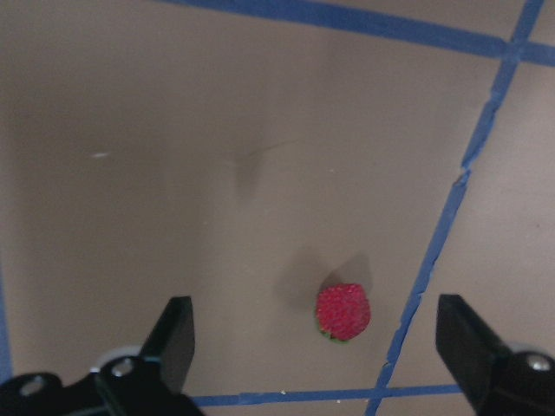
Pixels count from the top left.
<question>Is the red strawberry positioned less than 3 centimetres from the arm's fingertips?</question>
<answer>no</answer>
